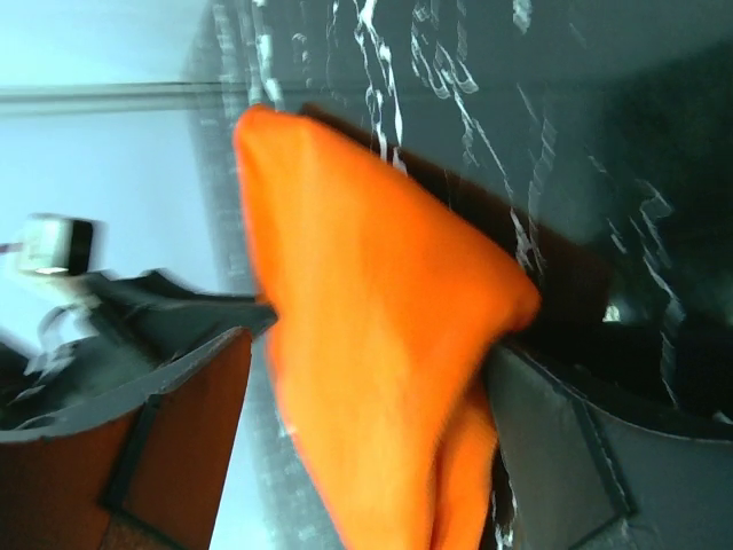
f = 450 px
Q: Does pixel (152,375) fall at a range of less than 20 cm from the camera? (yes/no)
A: yes
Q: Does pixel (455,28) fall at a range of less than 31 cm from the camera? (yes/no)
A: yes
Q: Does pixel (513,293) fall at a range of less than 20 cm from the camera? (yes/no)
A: yes
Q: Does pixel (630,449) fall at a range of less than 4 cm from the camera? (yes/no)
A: no
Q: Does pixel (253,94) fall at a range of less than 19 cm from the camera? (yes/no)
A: no
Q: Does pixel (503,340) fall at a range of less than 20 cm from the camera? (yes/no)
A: yes
